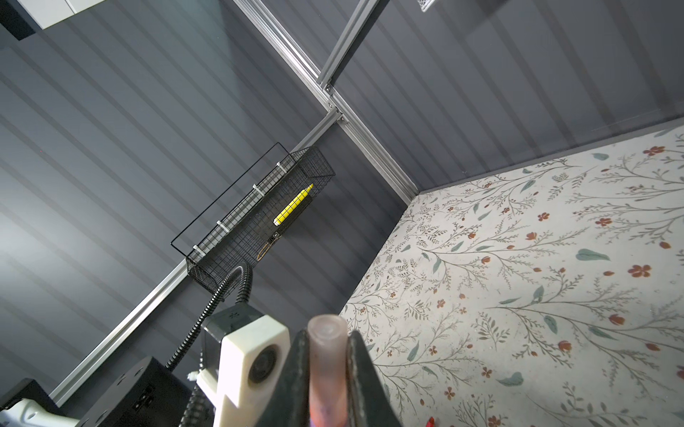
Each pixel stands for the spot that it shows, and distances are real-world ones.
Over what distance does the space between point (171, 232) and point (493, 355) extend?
0.659 m

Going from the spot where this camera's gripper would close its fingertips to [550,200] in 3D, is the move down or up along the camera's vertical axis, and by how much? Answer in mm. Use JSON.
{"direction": "up", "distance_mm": 64}

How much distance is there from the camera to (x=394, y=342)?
44.0cm

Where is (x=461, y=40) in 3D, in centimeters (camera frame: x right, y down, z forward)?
(25.5, -30.6, 46.2)

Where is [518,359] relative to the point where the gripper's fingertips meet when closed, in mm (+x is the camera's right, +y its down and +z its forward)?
(226, 117, 189)

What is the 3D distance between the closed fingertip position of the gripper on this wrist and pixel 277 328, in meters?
0.050

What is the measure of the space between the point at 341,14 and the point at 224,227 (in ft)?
1.856

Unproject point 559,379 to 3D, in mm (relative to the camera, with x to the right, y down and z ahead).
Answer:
(237, 164, 246)

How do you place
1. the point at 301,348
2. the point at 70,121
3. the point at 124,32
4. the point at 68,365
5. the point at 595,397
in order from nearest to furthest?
the point at 301,348, the point at 595,397, the point at 68,365, the point at 70,121, the point at 124,32

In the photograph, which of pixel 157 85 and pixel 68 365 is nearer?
pixel 68 365

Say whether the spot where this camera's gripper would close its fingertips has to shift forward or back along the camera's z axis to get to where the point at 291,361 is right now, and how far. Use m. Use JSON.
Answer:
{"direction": "back", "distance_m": 0.020}

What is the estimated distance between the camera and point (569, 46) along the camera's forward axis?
1.242 ft

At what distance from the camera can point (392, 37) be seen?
1.774 feet

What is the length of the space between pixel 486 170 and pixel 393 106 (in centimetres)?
29.4

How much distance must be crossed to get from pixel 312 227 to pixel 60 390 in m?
0.596

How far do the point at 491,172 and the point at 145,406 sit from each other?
72.9 centimetres

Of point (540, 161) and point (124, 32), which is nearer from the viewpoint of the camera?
point (540, 161)

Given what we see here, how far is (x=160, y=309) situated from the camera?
1.799 ft

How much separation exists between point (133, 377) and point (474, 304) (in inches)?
16.52

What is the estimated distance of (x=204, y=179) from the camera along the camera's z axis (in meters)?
0.617

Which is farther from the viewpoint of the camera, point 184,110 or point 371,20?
point 184,110

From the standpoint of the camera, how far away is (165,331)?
1.795ft

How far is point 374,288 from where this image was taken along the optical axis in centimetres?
60.9

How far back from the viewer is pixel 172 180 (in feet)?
1.931

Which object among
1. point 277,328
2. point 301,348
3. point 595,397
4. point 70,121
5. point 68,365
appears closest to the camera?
point 301,348

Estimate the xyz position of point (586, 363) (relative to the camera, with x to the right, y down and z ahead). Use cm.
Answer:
(25.8, 14.5, 24.0)

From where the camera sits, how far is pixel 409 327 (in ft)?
1.438
